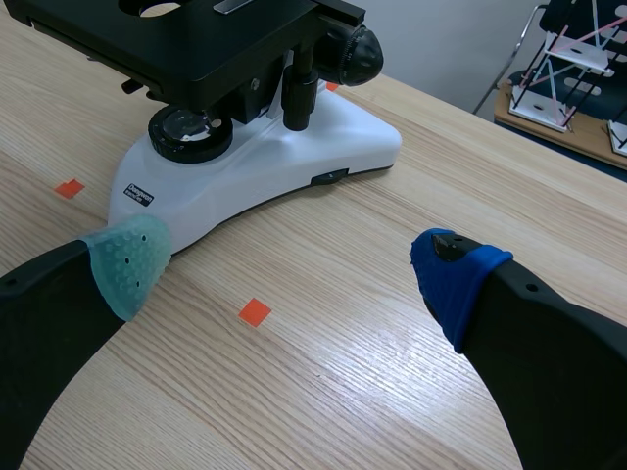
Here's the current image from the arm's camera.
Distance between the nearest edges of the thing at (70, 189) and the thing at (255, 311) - 19.6 cm
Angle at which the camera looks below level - 54 deg
